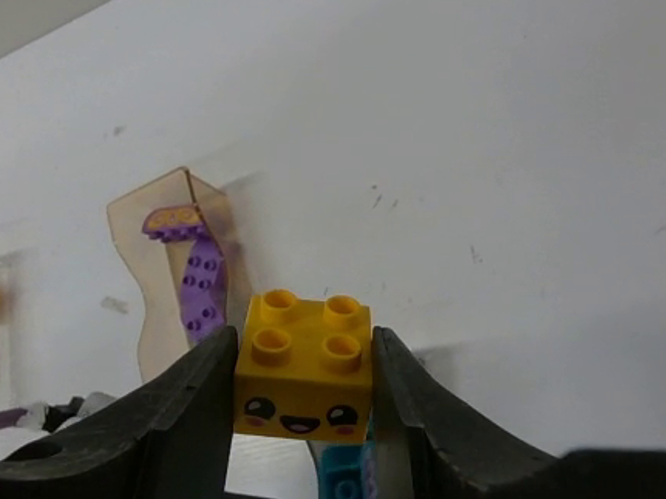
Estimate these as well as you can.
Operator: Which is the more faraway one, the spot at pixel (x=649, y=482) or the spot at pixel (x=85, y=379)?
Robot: The spot at pixel (x=85, y=379).
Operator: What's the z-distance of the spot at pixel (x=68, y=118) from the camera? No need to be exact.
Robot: 607 mm.
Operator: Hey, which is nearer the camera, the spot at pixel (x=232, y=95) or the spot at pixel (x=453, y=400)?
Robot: The spot at pixel (x=453, y=400).
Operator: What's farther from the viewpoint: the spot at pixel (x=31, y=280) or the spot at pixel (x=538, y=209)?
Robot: The spot at pixel (x=31, y=280).
